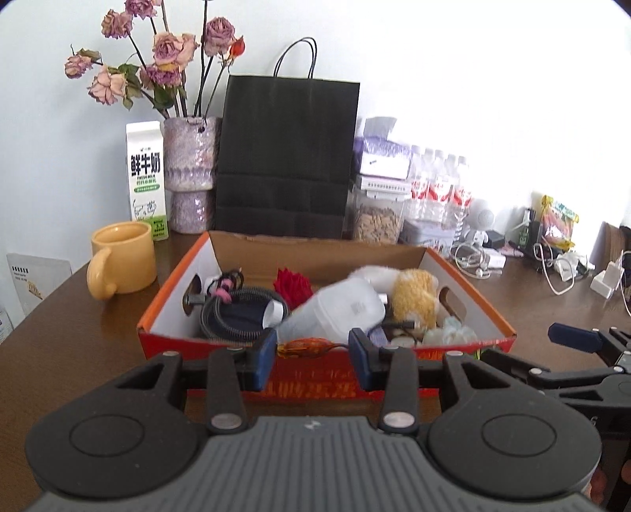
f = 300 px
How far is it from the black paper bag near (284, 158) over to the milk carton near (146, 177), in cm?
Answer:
26.2
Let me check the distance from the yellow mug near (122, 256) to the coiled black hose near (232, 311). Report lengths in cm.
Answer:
17.6
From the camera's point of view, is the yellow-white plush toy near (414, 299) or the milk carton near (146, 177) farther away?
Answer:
milk carton
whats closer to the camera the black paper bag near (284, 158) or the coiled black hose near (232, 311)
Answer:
coiled black hose
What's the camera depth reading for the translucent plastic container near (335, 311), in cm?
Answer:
19.5
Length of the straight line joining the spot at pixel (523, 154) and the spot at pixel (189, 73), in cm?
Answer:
87.4
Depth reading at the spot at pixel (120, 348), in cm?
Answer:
25.2
